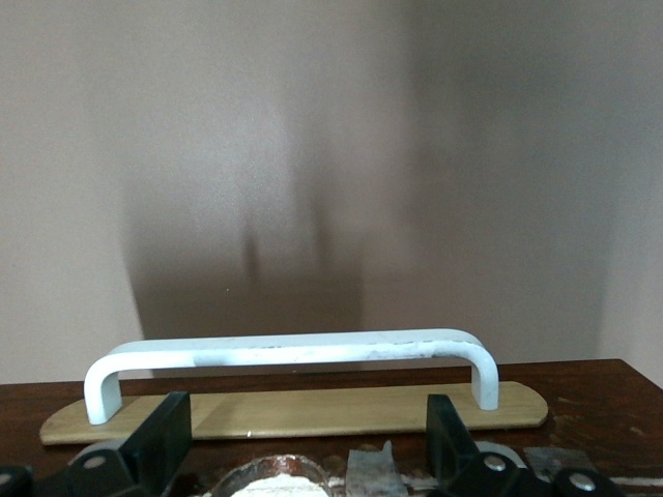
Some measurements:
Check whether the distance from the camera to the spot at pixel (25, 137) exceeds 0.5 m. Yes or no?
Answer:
No
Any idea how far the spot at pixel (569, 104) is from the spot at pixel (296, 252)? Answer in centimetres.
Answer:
About 21.1 cm
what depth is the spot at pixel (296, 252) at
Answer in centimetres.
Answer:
About 29.7 cm
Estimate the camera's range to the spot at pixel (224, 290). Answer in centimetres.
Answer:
About 30.6 cm
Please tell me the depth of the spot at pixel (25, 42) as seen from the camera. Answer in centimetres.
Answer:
About 25.9 cm
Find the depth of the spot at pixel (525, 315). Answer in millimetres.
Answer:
About 308 mm
